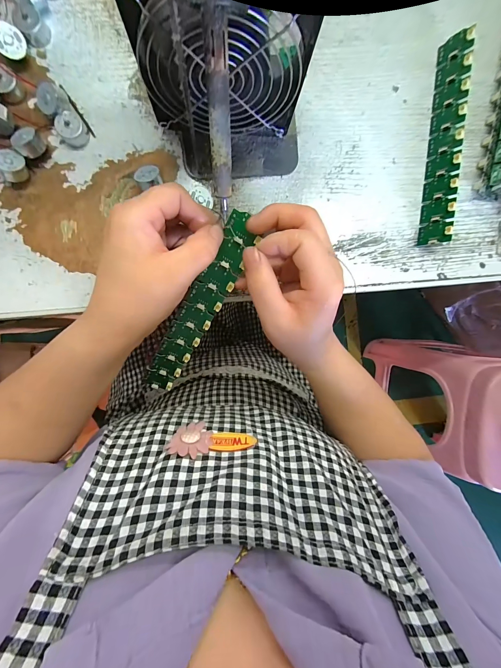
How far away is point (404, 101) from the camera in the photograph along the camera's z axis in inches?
10.86

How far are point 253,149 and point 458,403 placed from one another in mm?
662

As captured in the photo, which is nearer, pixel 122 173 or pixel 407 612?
pixel 407 612

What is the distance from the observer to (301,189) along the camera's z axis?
0.272m

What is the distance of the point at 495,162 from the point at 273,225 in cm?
25.4

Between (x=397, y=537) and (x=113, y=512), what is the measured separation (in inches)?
7.60

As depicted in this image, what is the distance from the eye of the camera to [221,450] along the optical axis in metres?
0.217

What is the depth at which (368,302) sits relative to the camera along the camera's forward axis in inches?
37.22

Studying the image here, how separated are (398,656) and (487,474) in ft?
2.025

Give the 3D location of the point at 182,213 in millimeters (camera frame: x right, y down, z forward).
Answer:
(-47, -84, 190)

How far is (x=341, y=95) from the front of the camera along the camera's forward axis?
270mm

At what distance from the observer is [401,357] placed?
83.3 centimetres

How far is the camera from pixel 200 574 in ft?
0.485

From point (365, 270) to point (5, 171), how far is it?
1.113 feet

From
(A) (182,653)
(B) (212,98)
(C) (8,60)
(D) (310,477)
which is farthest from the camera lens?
(C) (8,60)

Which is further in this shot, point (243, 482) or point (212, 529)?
point (243, 482)

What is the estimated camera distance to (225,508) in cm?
17.2

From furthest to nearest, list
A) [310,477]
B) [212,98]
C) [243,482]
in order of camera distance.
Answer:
[310,477] > [243,482] > [212,98]

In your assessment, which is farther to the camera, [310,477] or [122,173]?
[122,173]

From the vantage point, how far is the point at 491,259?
291mm

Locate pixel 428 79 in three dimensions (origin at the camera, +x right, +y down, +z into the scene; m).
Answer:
(0.179, -0.256, 0.275)

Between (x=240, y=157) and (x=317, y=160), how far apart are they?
7.7 centimetres

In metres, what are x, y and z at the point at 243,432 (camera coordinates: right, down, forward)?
(-0.006, 0.085, 0.238)
